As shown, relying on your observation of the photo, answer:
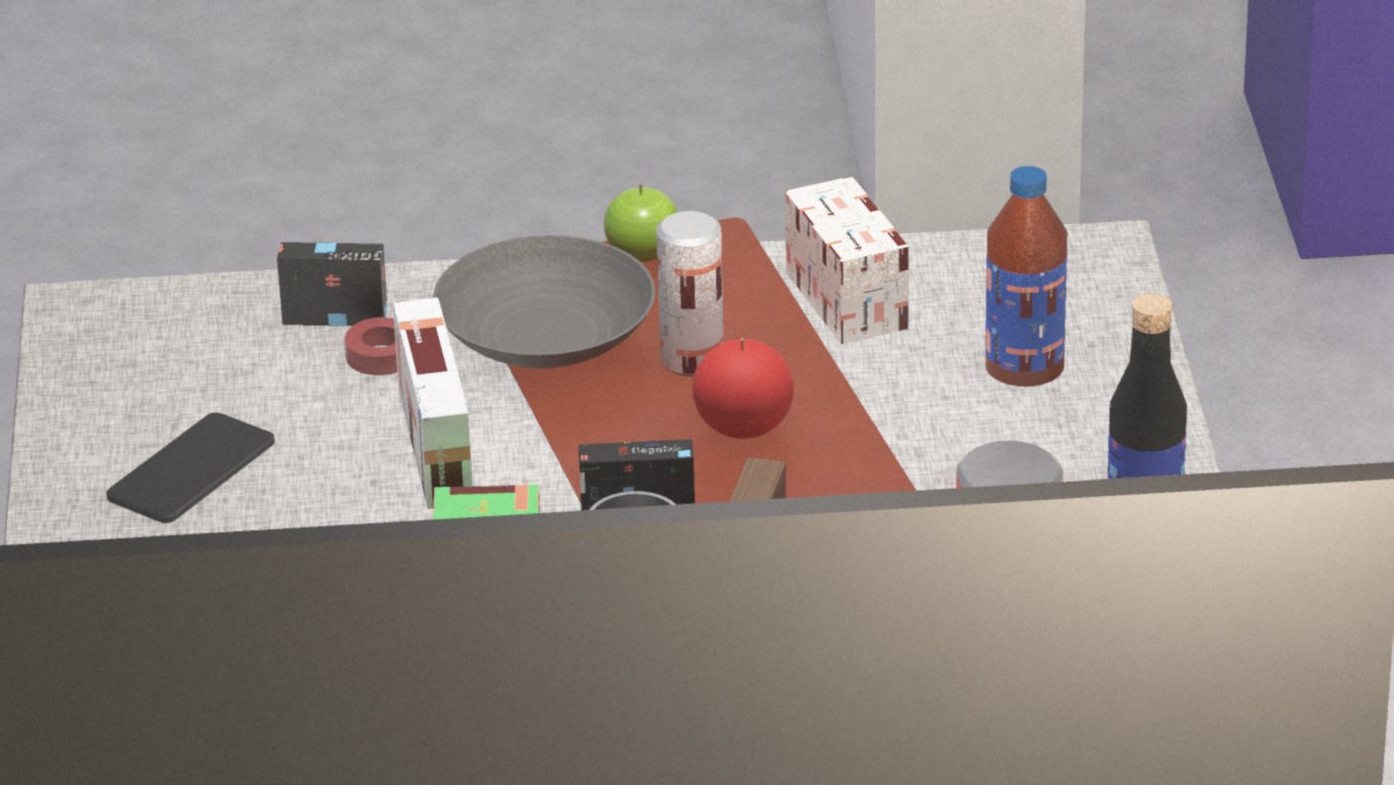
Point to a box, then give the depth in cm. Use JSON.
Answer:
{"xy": [332, 283], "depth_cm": 407.7}

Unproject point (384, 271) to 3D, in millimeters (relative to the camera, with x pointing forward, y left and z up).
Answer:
(4094, 265, 103)

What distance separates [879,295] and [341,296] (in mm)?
456

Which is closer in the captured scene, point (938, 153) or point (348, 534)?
point (348, 534)

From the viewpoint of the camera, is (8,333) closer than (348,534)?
No

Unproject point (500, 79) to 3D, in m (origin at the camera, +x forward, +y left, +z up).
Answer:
(6.161, 0.251, 0.400)

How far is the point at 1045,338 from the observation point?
13.058ft

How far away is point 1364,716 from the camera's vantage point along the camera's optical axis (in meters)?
3.302

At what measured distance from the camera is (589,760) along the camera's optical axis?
3273 mm

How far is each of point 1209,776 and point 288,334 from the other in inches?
42.86

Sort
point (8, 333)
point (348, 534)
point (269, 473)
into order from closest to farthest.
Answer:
1. point (348, 534)
2. point (269, 473)
3. point (8, 333)

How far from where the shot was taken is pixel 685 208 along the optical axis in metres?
5.888

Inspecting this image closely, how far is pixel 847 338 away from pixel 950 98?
1.673 m

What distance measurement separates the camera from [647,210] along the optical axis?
4.138 meters

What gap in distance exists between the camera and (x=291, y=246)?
13.389ft

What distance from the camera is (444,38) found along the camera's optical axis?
625.3 cm

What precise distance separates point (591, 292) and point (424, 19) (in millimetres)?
2235

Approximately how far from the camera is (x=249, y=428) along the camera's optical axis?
3960 mm
